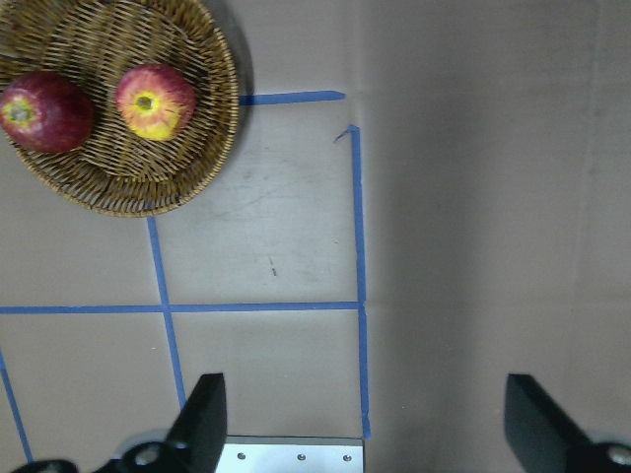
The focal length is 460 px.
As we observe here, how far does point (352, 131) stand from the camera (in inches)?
18.99

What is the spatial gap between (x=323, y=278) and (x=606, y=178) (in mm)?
321

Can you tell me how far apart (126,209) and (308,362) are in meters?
0.276

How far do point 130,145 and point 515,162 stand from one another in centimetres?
40.8

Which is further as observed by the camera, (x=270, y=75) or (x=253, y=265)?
(x=253, y=265)

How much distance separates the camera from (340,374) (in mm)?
570

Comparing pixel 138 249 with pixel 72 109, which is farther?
pixel 138 249

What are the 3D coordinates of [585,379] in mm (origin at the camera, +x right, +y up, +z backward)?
(315, -173, -553)

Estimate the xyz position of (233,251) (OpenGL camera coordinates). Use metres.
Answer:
(-0.105, -0.018, -0.531)

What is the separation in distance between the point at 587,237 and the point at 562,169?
0.273 ft

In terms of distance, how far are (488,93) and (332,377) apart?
1.221 ft

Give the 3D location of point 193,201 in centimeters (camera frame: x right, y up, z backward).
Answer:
(-14.6, 3.9, -51.5)

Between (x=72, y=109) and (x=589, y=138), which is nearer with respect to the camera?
(x=72, y=109)

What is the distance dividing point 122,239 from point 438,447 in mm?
471

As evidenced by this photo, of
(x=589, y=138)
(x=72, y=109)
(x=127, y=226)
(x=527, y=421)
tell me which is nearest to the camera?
(x=527, y=421)

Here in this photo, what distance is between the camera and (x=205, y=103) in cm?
47.9

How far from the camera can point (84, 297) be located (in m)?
0.561

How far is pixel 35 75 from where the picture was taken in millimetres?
427

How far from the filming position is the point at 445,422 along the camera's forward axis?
1.911 ft

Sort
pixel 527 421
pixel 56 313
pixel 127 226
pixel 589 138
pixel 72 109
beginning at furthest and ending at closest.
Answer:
1. pixel 56 313
2. pixel 127 226
3. pixel 589 138
4. pixel 72 109
5. pixel 527 421

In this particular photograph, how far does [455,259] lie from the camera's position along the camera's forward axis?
51.7 centimetres

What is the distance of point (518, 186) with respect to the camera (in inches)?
19.24

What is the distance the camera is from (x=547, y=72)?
45.4cm
